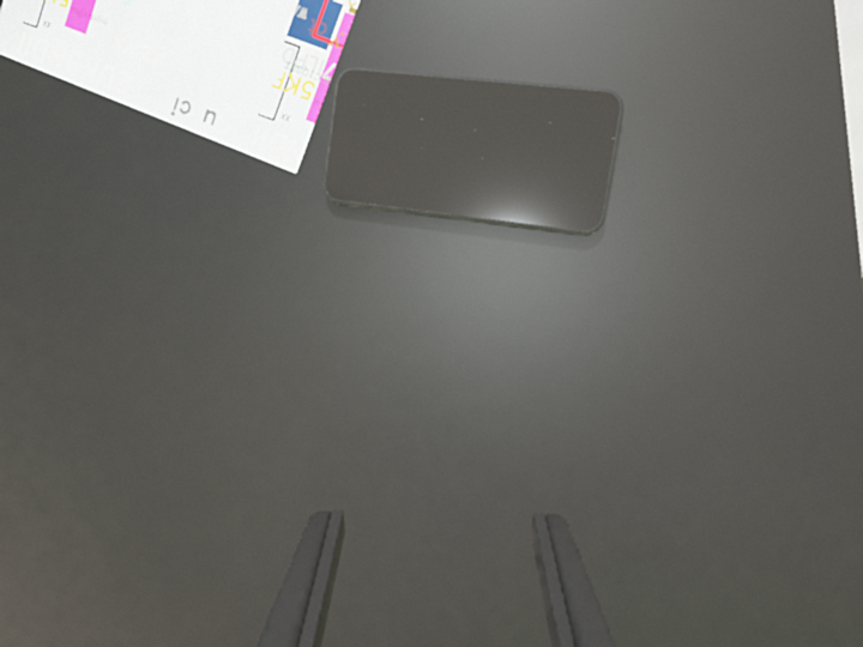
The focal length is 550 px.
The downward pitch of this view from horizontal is 80 degrees.
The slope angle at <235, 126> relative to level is 0 degrees.
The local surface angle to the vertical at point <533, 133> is 90 degrees.
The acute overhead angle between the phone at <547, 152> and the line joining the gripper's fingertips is 8 degrees.
